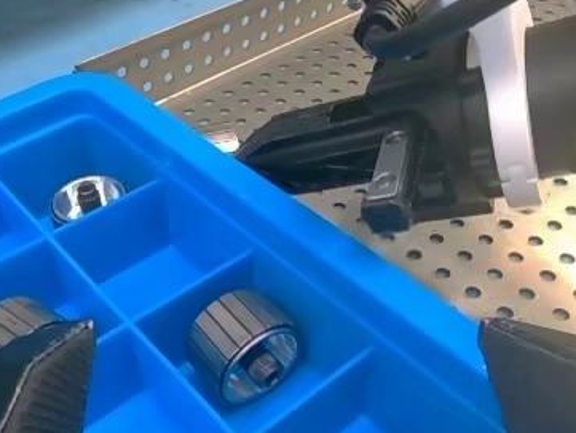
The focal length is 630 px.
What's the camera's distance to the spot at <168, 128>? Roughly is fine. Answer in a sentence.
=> Its depth is about 24cm.
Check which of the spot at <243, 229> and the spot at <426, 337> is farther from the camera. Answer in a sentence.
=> The more distant is the spot at <243, 229>.
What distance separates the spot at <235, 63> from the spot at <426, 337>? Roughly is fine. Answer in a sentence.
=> My estimate is 27cm.
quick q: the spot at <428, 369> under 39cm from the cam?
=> yes
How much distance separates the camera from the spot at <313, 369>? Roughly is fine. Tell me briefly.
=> Roughly 21cm from the viewpoint.
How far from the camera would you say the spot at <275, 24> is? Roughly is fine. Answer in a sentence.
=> I'd say 41cm.
